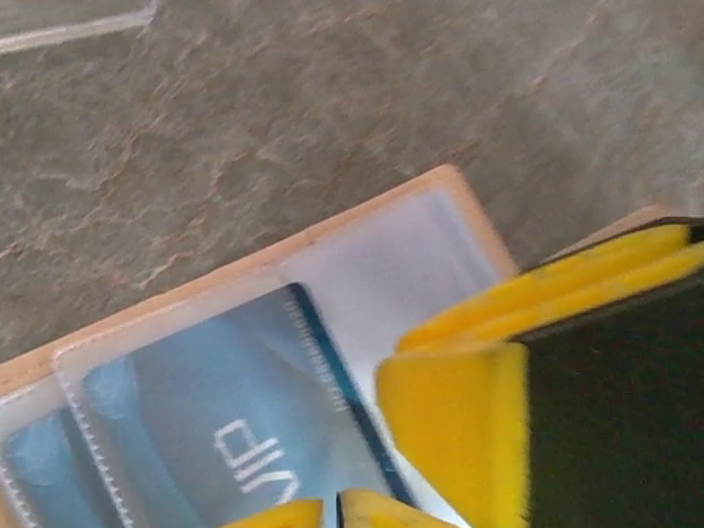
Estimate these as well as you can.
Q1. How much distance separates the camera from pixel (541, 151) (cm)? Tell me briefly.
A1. The distance from the camera to pixel (541, 151) is 23.4 centimetres.

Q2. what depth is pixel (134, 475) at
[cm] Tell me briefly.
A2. The depth at pixel (134, 475) is 12.0 centimetres.

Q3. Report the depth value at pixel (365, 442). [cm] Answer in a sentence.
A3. The distance between the camera and pixel (365, 442) comes out to 14.9 centimetres.

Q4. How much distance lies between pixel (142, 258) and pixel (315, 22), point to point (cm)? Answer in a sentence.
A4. The actual distance between pixel (142, 258) and pixel (315, 22) is close to 10.1 centimetres.

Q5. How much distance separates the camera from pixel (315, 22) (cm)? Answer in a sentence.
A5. Relative to the camera, pixel (315, 22) sits at a depth of 19.6 centimetres.

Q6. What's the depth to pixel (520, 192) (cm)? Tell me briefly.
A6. From the lens, pixel (520, 192) is about 21.8 centimetres away.

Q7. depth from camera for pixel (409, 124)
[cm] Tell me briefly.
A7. The distance between the lens and pixel (409, 124) is 20.1 centimetres.

